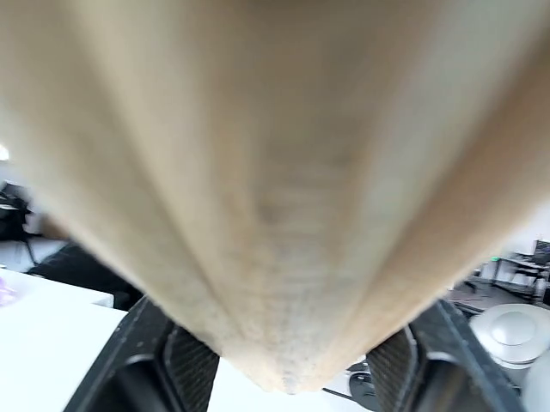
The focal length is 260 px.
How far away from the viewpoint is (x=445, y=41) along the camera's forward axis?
0.138 ft

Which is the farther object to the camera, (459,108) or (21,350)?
(21,350)

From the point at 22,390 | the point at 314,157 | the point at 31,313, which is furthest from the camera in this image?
the point at 31,313

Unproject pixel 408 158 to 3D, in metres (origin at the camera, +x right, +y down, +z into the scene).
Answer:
(0.019, -0.010, 0.039)

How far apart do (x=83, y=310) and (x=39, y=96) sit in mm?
840

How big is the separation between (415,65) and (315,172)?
2.3 centimetres

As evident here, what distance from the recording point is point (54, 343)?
0.55 metres

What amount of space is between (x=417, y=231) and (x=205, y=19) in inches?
1.87

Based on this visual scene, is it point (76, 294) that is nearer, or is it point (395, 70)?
point (395, 70)

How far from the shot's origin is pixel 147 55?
0.144 feet

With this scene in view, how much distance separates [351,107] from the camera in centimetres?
4.0

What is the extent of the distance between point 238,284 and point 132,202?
2.1cm

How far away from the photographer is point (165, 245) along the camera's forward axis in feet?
0.14

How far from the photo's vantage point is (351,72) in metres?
0.04

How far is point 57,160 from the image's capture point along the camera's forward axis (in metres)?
0.05

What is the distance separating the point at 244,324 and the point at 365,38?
0.171 ft

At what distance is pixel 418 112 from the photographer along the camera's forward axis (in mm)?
40

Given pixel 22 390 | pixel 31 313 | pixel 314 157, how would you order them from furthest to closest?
pixel 31 313, pixel 22 390, pixel 314 157

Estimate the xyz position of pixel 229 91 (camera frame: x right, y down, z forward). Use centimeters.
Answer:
(-0.9, -2.1, 4.1)

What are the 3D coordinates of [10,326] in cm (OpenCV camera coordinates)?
(-60.7, 22.9, 56.7)

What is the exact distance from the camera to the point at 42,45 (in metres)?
0.05

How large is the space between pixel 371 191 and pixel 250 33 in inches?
1.23
